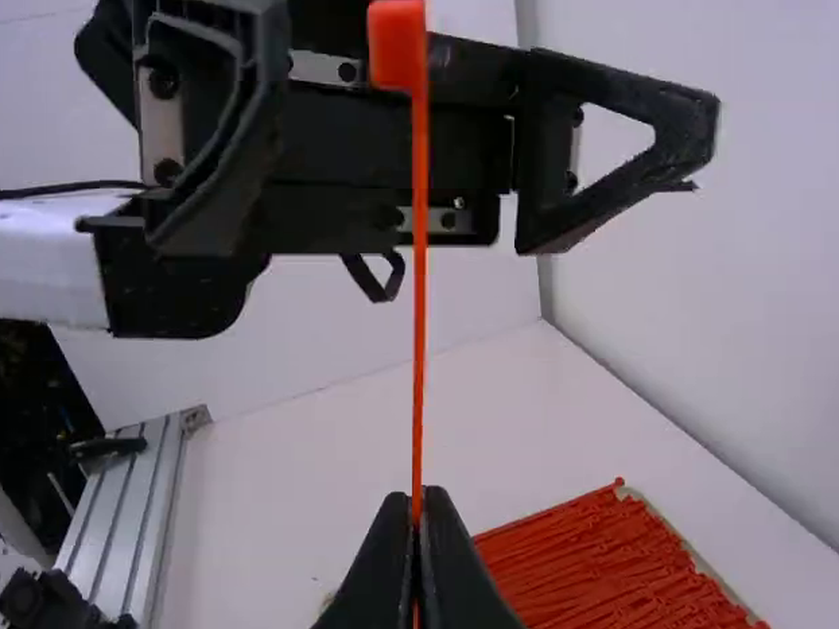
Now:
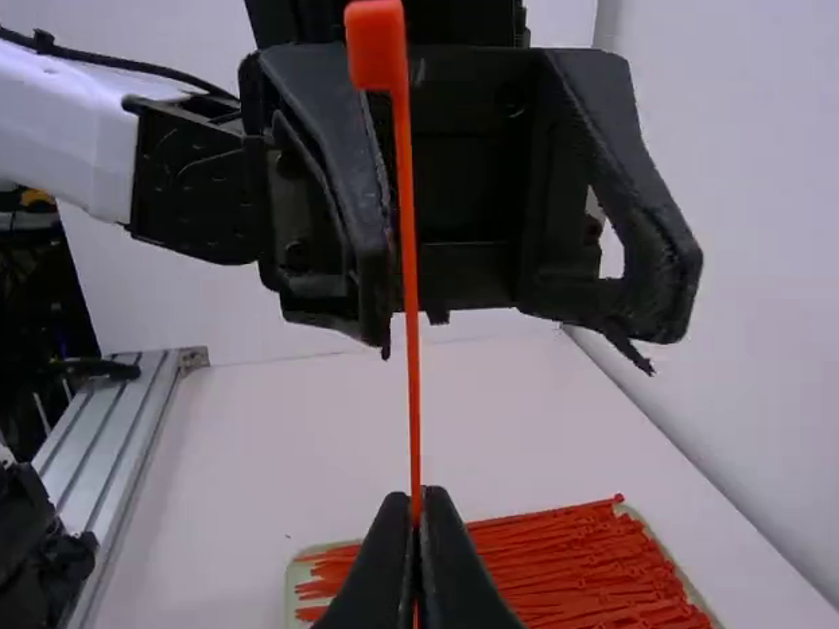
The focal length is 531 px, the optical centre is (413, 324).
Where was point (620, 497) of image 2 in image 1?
[620, 481]
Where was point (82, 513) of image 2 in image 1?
[116, 596]
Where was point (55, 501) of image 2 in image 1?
[88, 592]
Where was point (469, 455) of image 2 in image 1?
[473, 465]
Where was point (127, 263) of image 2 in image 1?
[113, 341]
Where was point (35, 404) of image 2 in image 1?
[51, 483]
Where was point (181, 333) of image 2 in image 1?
[178, 396]
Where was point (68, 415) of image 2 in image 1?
[84, 501]
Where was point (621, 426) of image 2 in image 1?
[613, 407]
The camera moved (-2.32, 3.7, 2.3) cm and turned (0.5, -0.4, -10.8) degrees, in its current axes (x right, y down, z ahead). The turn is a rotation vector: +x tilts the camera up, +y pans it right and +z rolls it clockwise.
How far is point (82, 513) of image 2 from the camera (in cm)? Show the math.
In image 1: (116, 596)
Lens distortion: small
Without the rotation = (116, 596) rotated by (-0.5, 0.4, 10.8) degrees = (74, 540)
Parallax in y = 540 - 513 = 27 px
Pixels from centre = 540 - 324 = 216 px
Depth = (focal length × move down - pixels from centre × move ahead) / parallax = (531 × 3.7 - 216 × 2.3) / 27 = (1964.7 - 496.8) / 27 = 1467.9 / 27 = 54.4 cm
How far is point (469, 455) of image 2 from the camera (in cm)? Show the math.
In image 1: (473, 465)
Lens distortion: small
Without the rotation = (473, 465) rotated by (-0.5, 0.4, 10.8) degrees = (449, 479)
Parallax in y = 479 - 455 = 24 px
Pixels from centre = 479 - 324 = 155 px
Depth = (focal length × move down - pixels from centre × move ahead) / parallax = (531 × 3.7 - 155 × 2.3) / 24 = (1964.7 - 356.5) / 24 = 1608.2 / 24 = 67.0 cm
